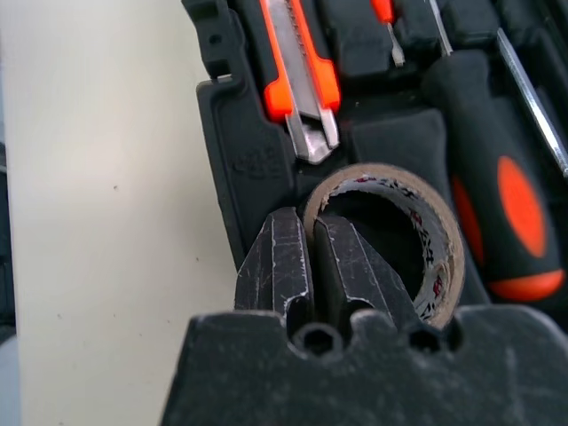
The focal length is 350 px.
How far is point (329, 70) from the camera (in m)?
0.133
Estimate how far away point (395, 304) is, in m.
0.064
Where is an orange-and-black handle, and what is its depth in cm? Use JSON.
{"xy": [498, 194], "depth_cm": 11.6}
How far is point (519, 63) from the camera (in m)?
0.134
